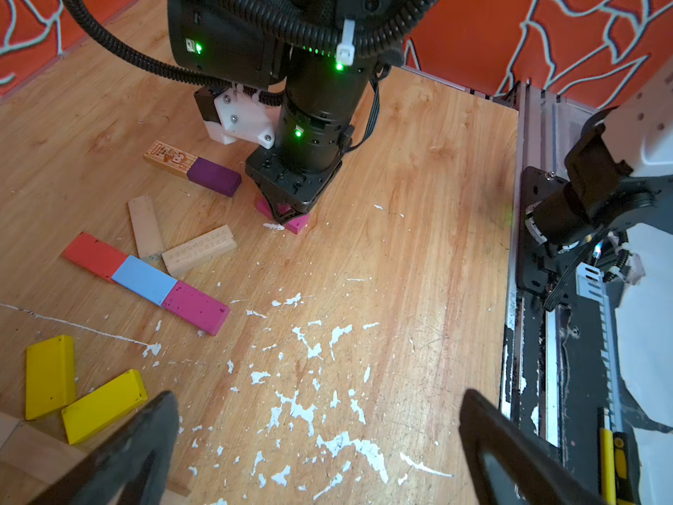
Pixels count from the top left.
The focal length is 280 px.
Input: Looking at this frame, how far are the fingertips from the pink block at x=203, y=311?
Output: 223 millimetres
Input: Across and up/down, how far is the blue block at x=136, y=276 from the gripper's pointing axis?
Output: left 189 millimetres / down 72 millimetres
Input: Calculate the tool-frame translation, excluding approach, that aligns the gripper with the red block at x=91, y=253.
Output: left 240 millimetres / down 55 millimetres
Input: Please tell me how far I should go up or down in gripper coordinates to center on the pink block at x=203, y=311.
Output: down 97 millimetres
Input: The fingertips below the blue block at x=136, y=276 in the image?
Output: yes
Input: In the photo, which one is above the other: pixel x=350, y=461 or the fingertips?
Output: the fingertips
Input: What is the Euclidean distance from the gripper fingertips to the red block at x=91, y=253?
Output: 317 millimetres
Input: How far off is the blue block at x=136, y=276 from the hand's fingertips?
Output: 274 millimetres
